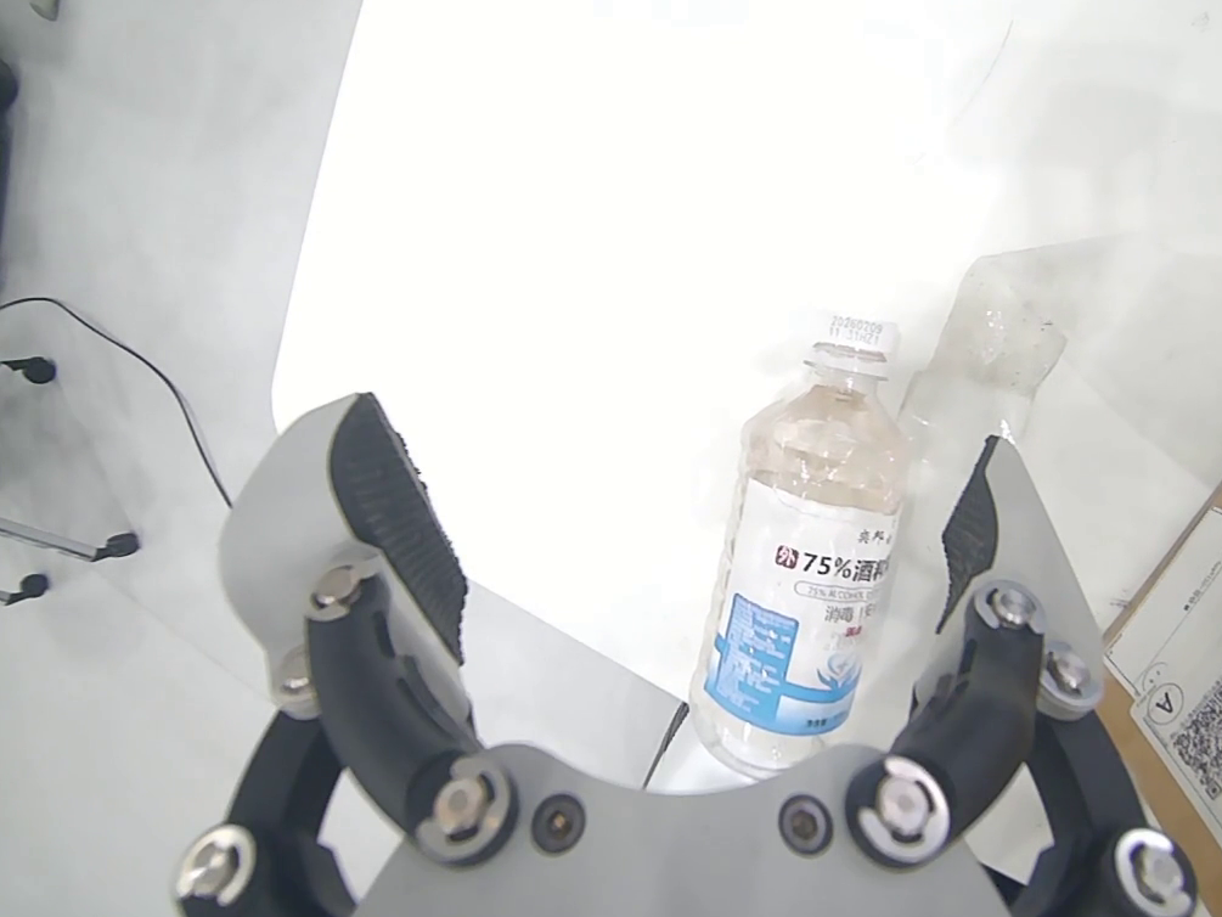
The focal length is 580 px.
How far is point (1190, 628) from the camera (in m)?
0.196
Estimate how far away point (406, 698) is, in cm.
7.4
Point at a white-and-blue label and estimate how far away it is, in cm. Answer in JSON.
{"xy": [810, 567], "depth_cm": 20.2}
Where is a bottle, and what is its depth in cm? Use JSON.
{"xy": [826, 460], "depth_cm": 20.0}
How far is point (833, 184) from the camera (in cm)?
23.4
